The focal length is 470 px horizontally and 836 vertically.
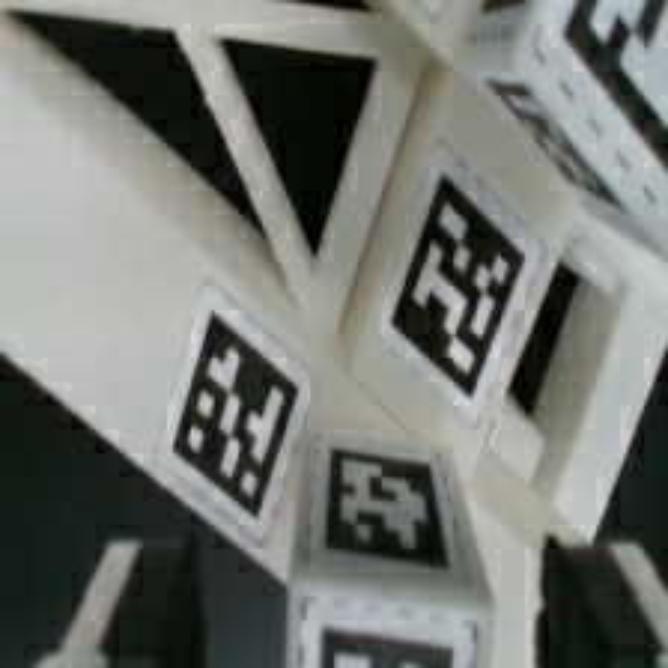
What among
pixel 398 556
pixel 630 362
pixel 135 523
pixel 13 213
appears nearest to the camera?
pixel 398 556

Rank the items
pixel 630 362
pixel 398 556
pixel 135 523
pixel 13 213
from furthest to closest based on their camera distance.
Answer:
pixel 135 523, pixel 630 362, pixel 13 213, pixel 398 556

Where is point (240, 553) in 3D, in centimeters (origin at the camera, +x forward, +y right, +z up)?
(21.8, -4.6, -5.8)

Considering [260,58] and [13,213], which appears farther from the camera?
[260,58]

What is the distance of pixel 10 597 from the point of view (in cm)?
21.7

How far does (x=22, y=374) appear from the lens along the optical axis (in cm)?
19.9

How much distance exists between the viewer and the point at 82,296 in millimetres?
100

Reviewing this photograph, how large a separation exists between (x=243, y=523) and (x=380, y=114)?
0.196 feet

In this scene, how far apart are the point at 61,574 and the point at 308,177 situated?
15.3 centimetres

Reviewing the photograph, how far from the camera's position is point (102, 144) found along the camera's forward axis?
9.7 centimetres

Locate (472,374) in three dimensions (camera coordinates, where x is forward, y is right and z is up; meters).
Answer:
(0.103, 0.029, -0.006)

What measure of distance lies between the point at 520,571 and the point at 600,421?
0.08 metres

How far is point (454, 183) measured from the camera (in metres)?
0.09

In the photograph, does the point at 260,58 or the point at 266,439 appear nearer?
the point at 266,439

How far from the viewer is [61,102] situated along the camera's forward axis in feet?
0.32

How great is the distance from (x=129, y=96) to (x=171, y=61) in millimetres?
18

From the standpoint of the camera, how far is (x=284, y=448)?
105 millimetres

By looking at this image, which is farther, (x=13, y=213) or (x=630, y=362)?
(x=630, y=362)

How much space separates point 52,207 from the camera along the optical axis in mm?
98

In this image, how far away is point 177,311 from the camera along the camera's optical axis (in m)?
0.10

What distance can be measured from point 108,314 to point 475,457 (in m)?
0.08

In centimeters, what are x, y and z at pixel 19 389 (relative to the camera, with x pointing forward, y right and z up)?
(20.0, -13.5, -1.4)

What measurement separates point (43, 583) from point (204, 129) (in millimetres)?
141
